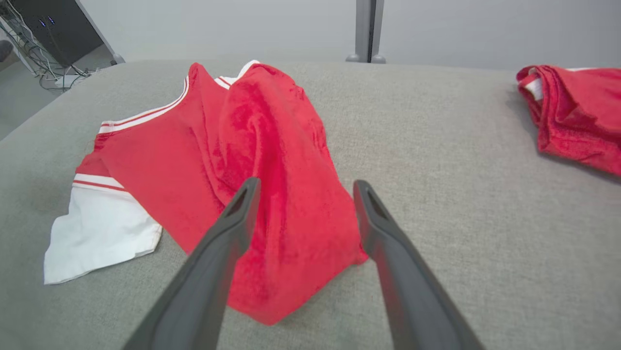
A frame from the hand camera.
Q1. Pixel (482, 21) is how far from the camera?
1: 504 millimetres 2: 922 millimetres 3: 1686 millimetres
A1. 1

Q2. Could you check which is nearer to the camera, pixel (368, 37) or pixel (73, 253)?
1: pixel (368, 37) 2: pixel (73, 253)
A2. 2

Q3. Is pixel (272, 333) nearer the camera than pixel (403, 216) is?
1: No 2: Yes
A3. 2

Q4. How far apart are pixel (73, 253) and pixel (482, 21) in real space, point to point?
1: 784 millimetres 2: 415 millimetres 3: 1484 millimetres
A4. 1

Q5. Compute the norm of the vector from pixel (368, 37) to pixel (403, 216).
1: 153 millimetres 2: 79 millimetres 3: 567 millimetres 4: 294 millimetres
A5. 3

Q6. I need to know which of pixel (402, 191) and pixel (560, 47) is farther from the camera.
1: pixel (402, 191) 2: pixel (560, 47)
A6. 2

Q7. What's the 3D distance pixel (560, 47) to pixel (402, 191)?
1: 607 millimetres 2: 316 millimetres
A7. 1

